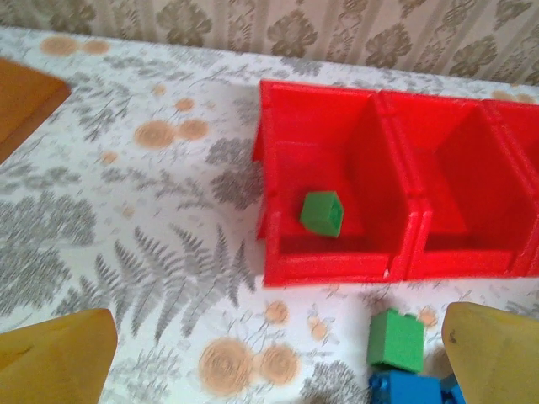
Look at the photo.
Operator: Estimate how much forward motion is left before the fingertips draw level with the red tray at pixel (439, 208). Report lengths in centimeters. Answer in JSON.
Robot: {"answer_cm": 25.1}
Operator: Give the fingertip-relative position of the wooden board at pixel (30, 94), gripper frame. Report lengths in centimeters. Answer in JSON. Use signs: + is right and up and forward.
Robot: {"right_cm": -24.8, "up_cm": 2.7, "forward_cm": 27.4}
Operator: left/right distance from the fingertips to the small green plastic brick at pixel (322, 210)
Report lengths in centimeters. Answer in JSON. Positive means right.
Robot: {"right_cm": 4.4}
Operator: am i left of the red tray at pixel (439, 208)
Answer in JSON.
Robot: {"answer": true}
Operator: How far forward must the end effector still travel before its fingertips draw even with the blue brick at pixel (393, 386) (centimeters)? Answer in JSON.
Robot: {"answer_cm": 8.3}
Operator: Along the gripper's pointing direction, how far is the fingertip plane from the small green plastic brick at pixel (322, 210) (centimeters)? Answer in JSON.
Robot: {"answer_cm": 19.9}
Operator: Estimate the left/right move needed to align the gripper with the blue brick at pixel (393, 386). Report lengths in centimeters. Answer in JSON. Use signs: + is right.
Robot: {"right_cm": 8.5}
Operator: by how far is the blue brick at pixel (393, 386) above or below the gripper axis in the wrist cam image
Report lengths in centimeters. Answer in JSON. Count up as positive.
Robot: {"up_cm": -14.8}
